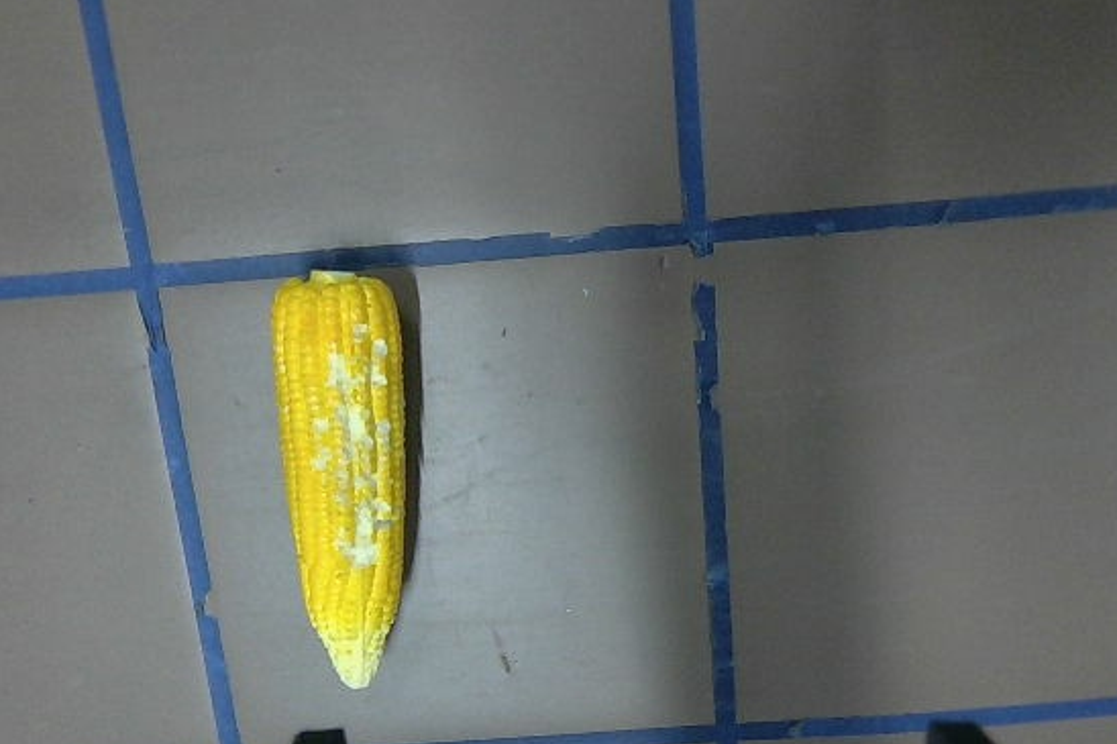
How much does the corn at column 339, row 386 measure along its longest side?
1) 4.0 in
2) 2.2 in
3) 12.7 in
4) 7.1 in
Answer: 4
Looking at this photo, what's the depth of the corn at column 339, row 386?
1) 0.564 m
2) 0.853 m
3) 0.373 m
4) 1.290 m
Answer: 3
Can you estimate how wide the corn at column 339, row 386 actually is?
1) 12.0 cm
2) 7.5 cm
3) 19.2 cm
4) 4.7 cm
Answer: 4
